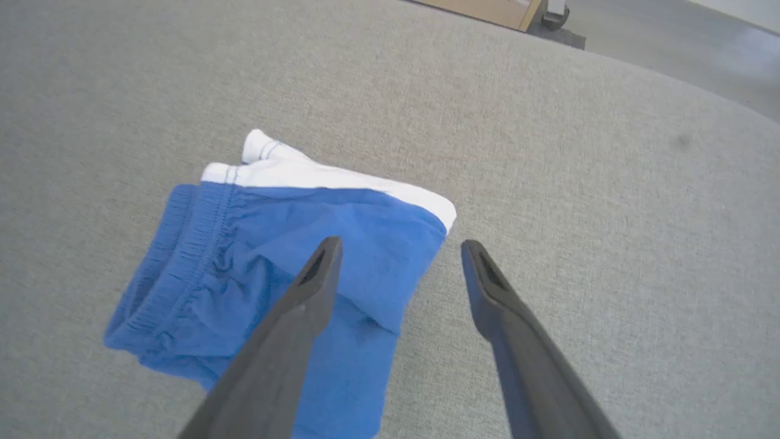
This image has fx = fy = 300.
Operator: How far do you reckon the elastic waistband at (x=191, y=229) is from the blue garment at (x=242, y=230), in cm?
Robot: 2.7
Operator: What is the true length of the elastic waistband at (x=191, y=229), not its size in pixels, in cm?
Robot: 9.7
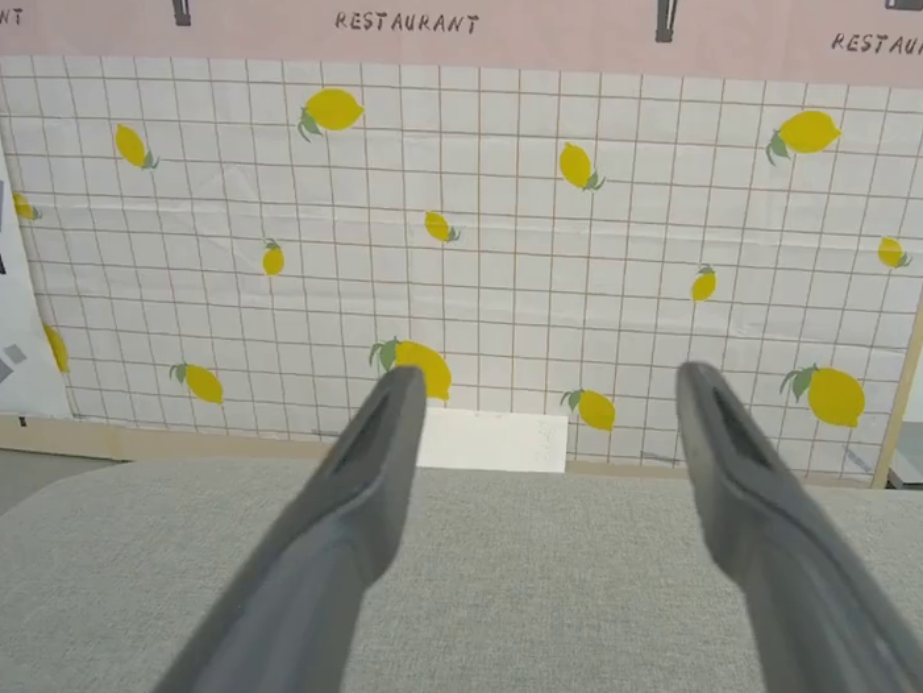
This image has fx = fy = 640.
Operator: What is the true length of the lemon-patterned grid sheet, not its size in pixels, in cm?
Robot: 122.3
